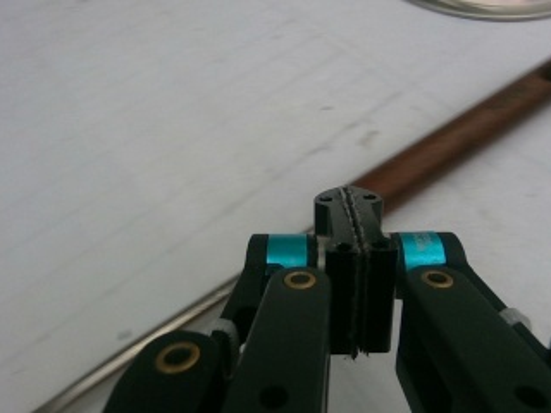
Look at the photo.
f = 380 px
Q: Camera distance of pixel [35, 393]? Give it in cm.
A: 11.5
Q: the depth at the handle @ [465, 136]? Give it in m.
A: 0.141
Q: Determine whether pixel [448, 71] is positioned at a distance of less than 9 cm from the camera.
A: No.
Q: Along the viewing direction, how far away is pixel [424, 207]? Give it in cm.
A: 13.1
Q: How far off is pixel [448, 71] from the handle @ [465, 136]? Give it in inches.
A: 1.8
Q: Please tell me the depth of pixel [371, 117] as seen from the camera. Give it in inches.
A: 6.2
